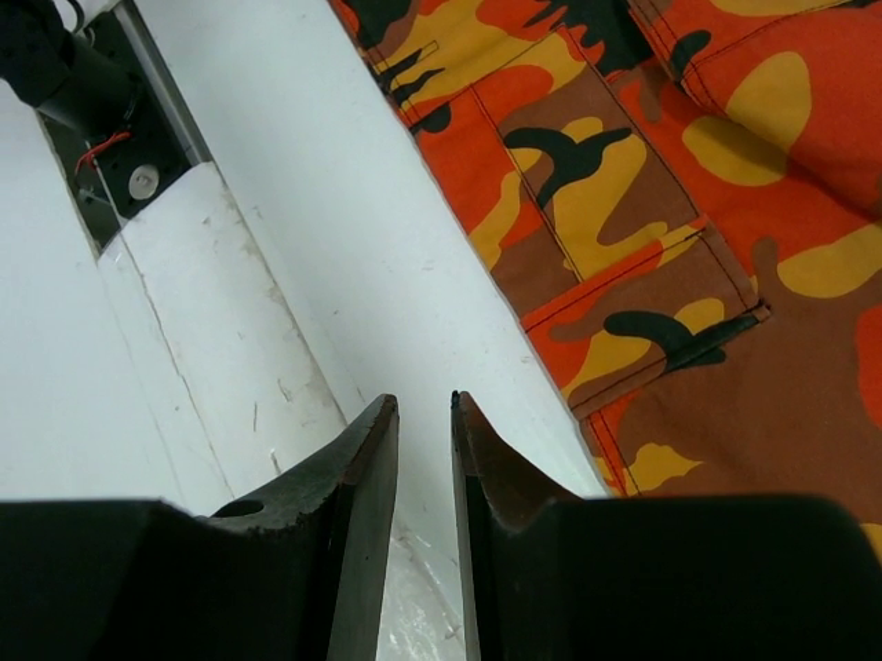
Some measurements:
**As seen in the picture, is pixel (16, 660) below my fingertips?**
Yes.

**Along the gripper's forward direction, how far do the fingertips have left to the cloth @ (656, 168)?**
Around 17.7 cm.

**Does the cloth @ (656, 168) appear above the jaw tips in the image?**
Yes.

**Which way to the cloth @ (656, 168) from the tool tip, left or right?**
Right.

